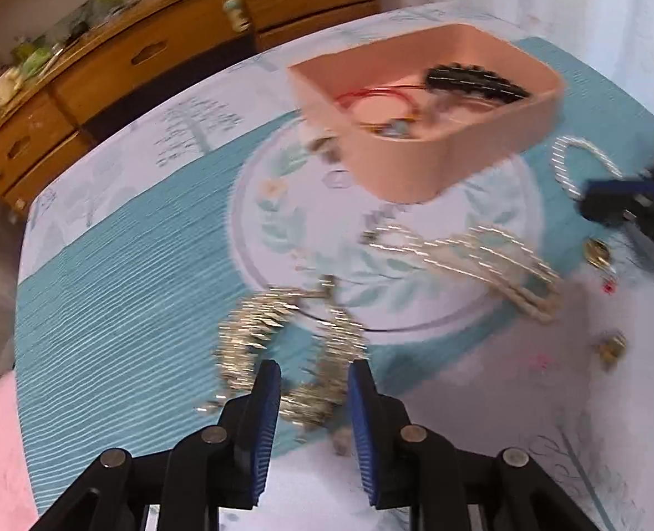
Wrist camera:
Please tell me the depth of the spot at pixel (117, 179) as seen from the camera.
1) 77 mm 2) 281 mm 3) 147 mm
2) 281 mm
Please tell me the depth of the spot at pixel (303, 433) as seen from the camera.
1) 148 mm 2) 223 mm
1) 148 mm
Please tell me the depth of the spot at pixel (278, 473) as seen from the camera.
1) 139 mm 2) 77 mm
1) 139 mm
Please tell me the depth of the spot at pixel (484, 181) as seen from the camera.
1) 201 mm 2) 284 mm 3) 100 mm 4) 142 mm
1) 201 mm
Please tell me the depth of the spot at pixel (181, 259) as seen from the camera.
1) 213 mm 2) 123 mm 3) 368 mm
1) 213 mm
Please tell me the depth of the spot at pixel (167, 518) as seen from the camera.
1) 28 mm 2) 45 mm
2) 45 mm
